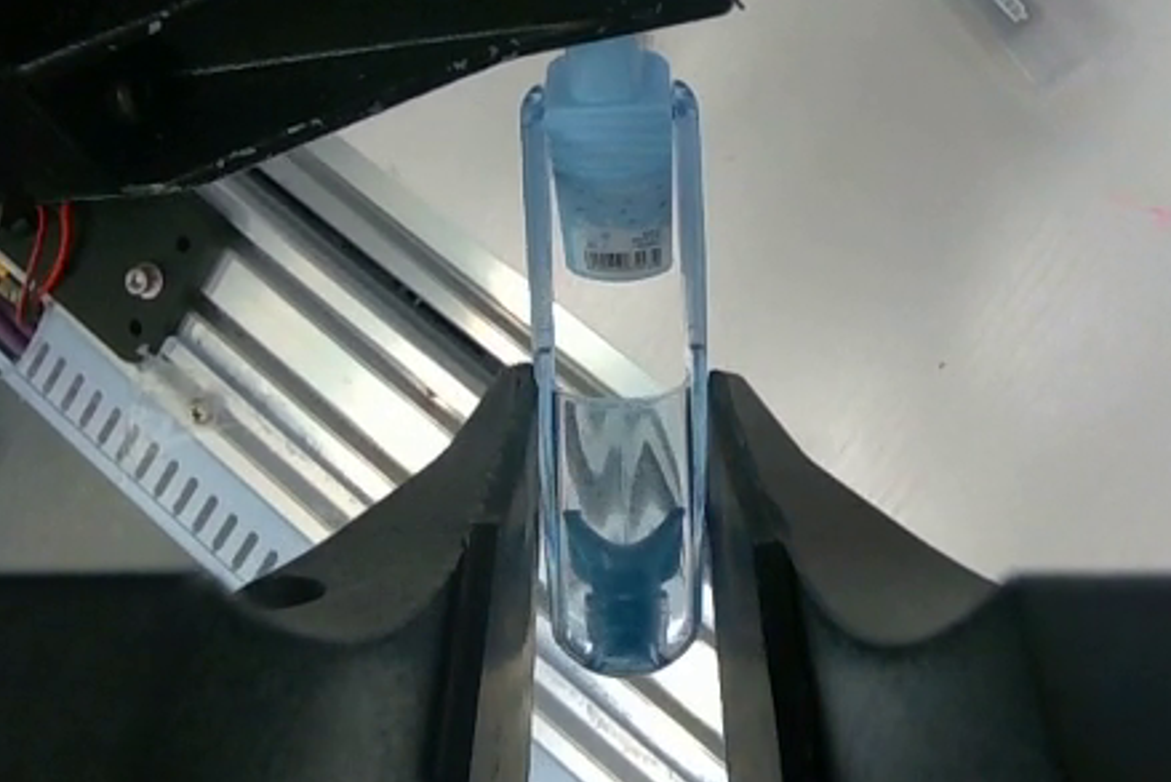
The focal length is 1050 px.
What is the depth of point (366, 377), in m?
0.380
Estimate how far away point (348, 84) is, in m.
0.129
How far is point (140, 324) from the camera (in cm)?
40.3
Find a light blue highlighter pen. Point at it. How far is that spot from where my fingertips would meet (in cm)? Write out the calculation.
Where the fingertips would meet: at (627, 396), depth ≈ 14.9 cm
Light blue highlighter pen: at (609, 126), depth ≈ 12.6 cm
Ahead = object depth − fingertip depth = 12.6 − 14.9 = -2.3 cm
Right of the fingertips ≈ -0.2 cm
Down from the fingertips ≈ -3.5 cm
Distance = √(ahead² + right² + down²) = √((-2.3)² + (-0.2)² + (-3.5)²) = 4.2 cm
